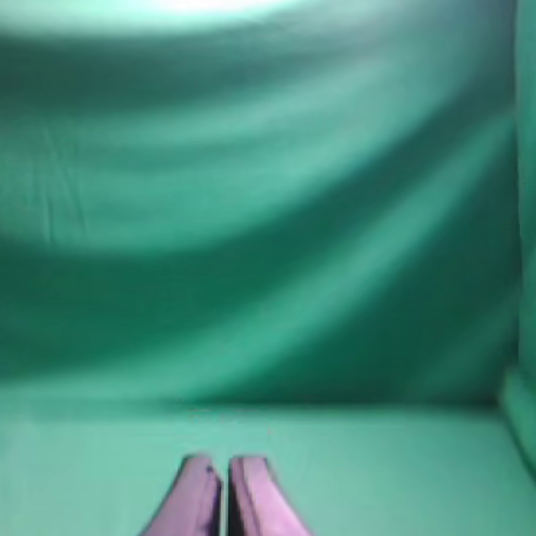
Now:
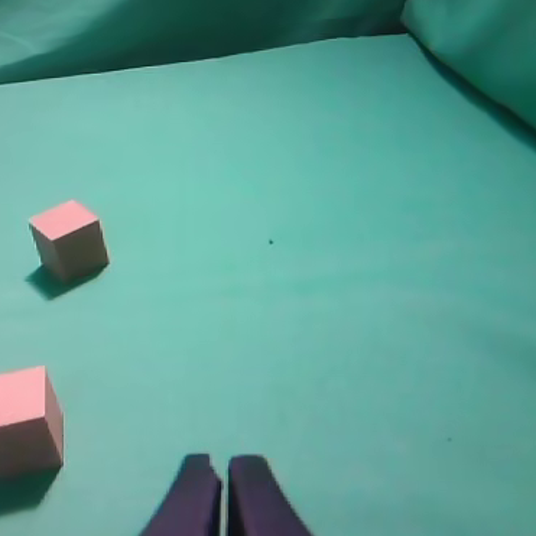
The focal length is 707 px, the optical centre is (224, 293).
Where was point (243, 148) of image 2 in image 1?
[356, 529]
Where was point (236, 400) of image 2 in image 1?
out of view
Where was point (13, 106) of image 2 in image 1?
[163, 437]
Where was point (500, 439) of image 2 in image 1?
out of view
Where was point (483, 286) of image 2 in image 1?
out of view
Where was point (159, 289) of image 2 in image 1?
out of view
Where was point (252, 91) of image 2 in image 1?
[365, 459]
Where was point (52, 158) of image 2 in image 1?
hidden
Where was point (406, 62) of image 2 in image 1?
[503, 451]
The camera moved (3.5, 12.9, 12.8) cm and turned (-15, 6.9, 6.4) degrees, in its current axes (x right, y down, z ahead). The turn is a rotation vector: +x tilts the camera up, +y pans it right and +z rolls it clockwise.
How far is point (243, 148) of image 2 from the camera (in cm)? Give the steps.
Match in image 1: (356, 529)
Lens distortion: small
Without the rotation = (356, 529) rotated by (15, -6.9, -6.4) degrees = (279, 323)
Shift in y = 323 − 148 = 175 px
Pixels from centre = 323 − 293 = 30 px
Depth = (focal length × move down − pixels from centre × move ahead) ÷ shift = (707 × 12.9 − 30 × 12.8) ÷ 175 = (9120.3 − 384) ÷ 175 = 8736.3 ÷ 175 = 49.9 cm
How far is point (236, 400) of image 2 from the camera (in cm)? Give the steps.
Match in image 1: out of view, so can't triangulate
Depth ≈ 31.1 cm
